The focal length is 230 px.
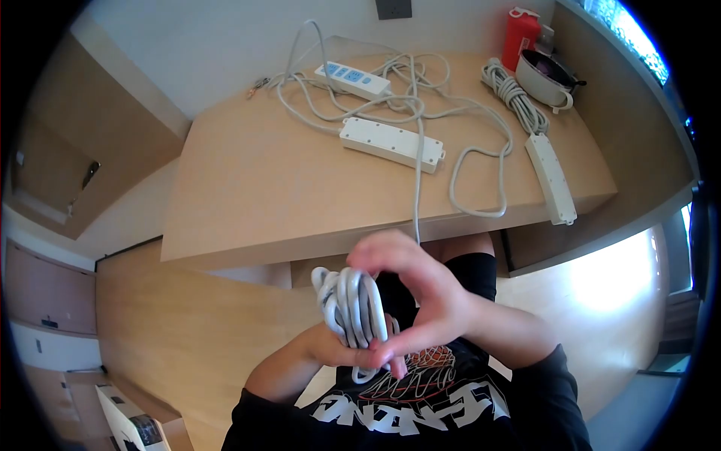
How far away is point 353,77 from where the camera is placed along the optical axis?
0.391 meters

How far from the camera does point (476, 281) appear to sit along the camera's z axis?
1.759 ft

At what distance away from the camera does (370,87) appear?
38.2 centimetres

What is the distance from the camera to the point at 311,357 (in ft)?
0.842

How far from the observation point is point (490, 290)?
0.524 m

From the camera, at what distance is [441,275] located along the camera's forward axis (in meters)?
0.177

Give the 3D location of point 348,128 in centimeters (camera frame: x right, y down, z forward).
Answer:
(-0.9, -19.3, 36.9)

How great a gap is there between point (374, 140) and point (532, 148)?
0.307 meters

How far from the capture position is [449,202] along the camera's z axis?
0.340 meters

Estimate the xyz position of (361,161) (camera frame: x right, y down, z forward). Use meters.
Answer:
(0.013, -0.138, 0.390)

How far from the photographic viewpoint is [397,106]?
40.2 cm

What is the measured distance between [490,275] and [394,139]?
0.434 meters

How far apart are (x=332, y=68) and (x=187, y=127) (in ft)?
1.580

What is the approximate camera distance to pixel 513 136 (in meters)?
0.342

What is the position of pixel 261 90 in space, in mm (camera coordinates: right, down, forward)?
(-248, -400, 489)
